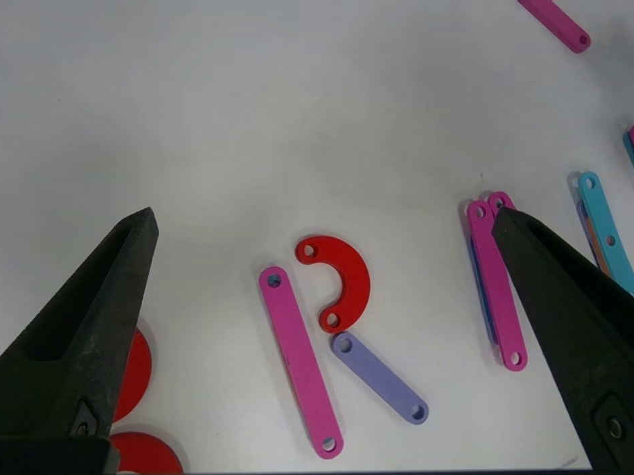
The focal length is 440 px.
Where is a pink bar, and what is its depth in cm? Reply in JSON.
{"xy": [276, 290], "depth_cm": 29.0}
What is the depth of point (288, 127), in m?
0.321
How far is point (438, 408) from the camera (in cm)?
31.3
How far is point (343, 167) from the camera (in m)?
0.325
